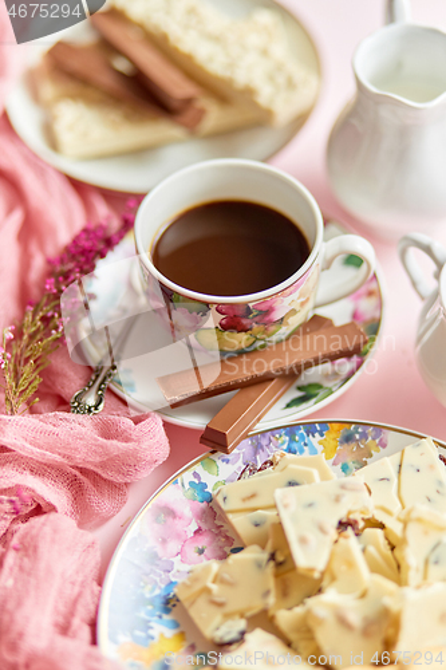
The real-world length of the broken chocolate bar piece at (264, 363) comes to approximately 101 millimeters.
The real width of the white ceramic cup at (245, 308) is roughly 90 millimeters.
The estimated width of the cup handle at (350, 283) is 25 millimeters.
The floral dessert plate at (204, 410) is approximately 140 millimeters in width.
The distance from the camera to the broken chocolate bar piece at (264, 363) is 434 millimeters.
